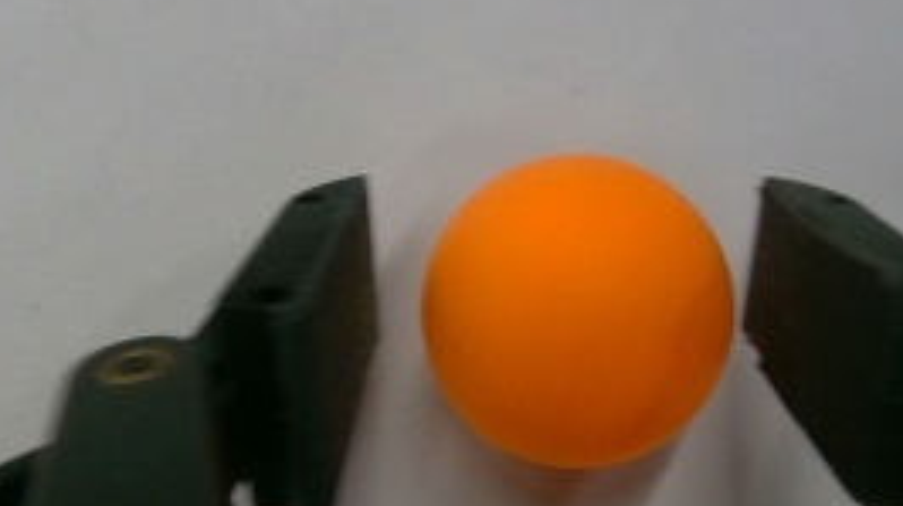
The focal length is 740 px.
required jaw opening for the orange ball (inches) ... 1.4
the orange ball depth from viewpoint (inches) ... 3.1
